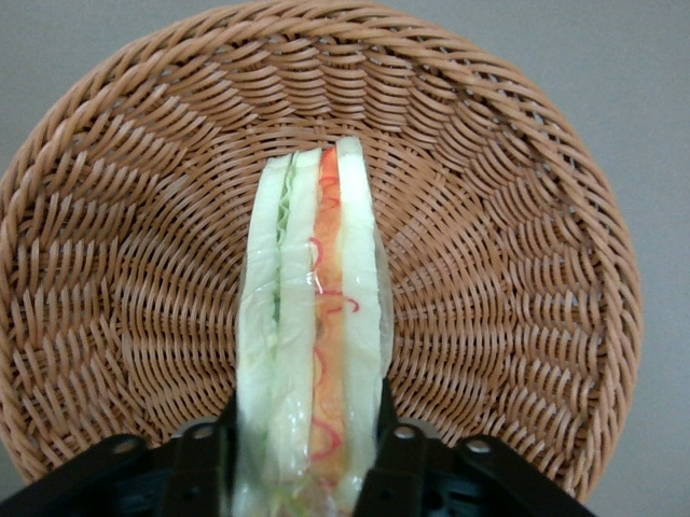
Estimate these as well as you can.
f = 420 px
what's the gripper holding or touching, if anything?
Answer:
a wrapped sandwich
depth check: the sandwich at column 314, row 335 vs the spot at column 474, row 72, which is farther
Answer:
spot at column 474, row 72
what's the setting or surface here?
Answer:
A round woven wicker basket sits on a plain grey surface.
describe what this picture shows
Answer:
A black two-jaw gripper has a plastic-wrapped sandwich with green and orange fillings between its jaws, over a round brown wicker basket on a grey surface.
